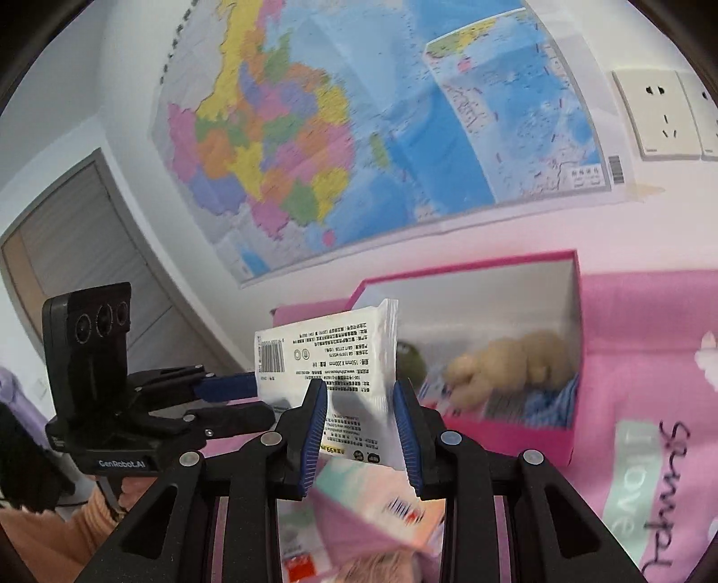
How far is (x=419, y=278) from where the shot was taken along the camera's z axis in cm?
33.0

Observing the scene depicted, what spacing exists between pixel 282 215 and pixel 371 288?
224 millimetres

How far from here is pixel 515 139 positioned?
19.4 centimetres

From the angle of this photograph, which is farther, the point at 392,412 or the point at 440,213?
the point at 440,213

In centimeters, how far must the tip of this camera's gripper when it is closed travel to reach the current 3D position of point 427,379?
20.1

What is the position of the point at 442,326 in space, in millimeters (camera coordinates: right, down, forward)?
(111, 18, 366)

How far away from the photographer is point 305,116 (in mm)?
296

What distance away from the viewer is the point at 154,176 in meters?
0.705

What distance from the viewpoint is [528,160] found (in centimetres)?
20.1

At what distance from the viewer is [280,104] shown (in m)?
0.298

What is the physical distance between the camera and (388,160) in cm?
28.9

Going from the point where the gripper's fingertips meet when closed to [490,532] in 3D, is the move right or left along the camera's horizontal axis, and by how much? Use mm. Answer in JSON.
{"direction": "right", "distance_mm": 27}

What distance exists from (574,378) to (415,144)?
0.898 feet

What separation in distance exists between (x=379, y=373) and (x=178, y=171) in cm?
82.5

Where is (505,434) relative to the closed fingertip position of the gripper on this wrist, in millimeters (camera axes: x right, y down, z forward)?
(87, 38, 12)

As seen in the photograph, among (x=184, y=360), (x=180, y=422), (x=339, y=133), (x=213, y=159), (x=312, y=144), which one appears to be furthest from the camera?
(x=184, y=360)

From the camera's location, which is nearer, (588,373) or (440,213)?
(588,373)

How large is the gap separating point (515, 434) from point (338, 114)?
36.4 cm

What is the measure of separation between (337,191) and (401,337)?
0.231 meters

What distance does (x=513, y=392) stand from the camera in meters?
0.204

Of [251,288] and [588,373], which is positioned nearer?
[588,373]

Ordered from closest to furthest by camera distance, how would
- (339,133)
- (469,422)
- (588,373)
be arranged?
(469,422) → (588,373) → (339,133)

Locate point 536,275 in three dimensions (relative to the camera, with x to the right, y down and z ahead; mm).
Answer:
(176, -38, 236)

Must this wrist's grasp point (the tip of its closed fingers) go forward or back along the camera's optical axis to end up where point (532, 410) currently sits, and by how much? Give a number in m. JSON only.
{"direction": "forward", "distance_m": 0.054}

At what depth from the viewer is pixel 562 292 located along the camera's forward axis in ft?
0.748

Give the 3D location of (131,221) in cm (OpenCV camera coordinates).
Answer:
(-126.5, -50.7, 106.5)

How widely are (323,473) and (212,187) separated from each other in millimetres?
632
